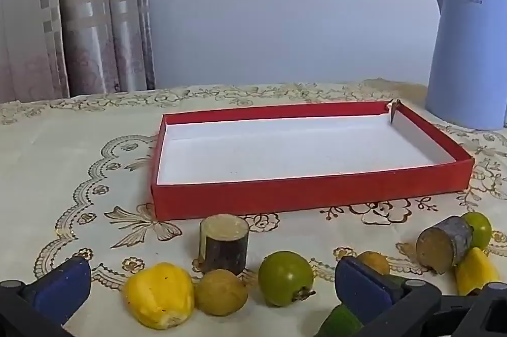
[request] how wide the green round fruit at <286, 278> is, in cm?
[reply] Maybe 4 cm.
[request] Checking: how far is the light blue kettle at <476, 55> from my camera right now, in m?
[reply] The camera is 0.46 m from the light blue kettle at <476, 55>.
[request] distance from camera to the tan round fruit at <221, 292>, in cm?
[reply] Roughly 22 cm from the viewpoint.
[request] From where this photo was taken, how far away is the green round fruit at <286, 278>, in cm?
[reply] 22 cm or so.
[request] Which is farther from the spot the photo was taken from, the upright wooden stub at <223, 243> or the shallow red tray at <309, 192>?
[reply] the shallow red tray
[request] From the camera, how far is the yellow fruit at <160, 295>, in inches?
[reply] Depth: 9 in.
